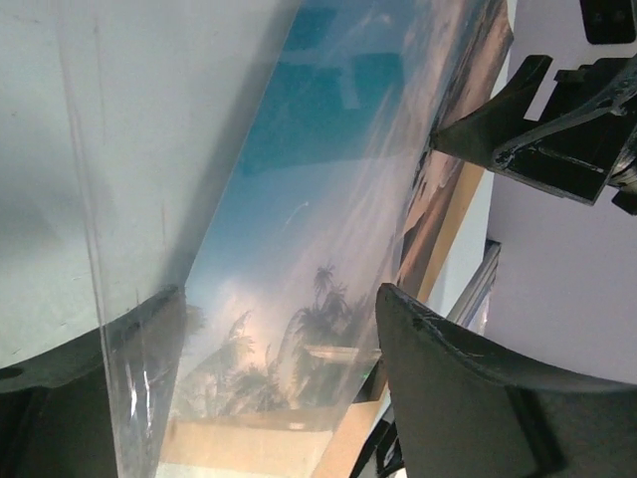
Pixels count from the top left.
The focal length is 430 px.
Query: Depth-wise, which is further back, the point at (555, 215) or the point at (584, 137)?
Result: The point at (555, 215)
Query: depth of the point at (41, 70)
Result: 11.5 cm
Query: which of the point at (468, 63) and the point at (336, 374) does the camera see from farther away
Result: The point at (468, 63)
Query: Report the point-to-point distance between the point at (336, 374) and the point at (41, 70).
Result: 27.6 cm
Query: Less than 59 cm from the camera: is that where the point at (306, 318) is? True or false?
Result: True
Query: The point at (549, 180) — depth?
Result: 30.4 cm
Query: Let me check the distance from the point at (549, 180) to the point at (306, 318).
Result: 19.1 cm
